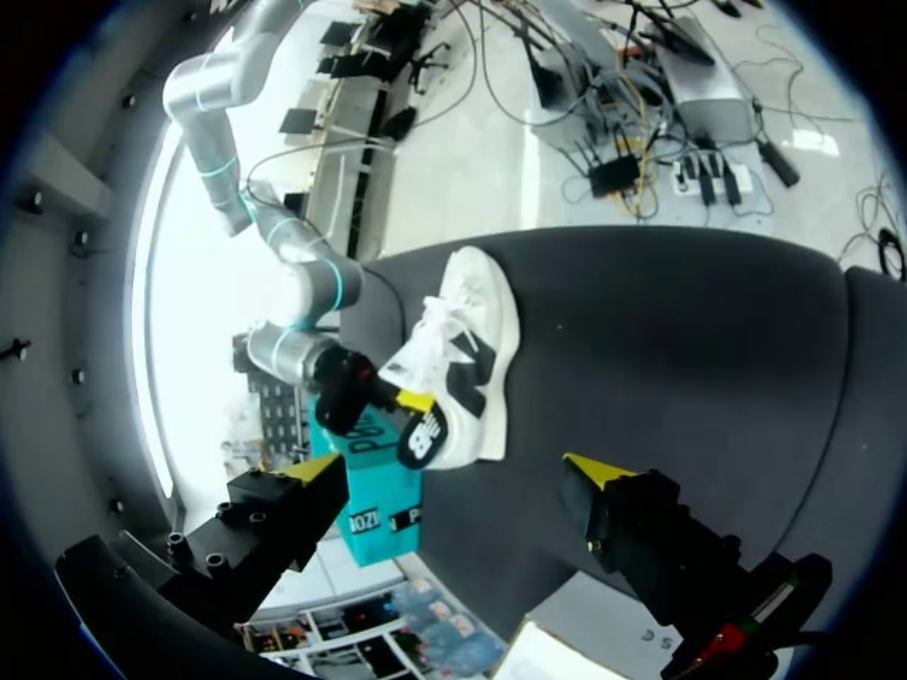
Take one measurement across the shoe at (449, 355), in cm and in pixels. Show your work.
True span ≈ 27.8 cm
Edges: (435, 467), (463, 248)
Apparent span = √((463 − 435)² + (467 − 248)²) = 221 px
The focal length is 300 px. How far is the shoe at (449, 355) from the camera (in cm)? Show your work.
Distance = focal length × true span / apparent span = 300 × 27.8 / 221 = 37.7 cm
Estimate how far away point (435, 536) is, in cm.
53.7
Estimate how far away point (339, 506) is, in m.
0.094
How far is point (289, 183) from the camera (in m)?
2.513
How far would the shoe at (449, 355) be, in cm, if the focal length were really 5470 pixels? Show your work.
Distance = focal length × true span / apparent span = 5470 × 27.8 / 221 = 688.1 cm
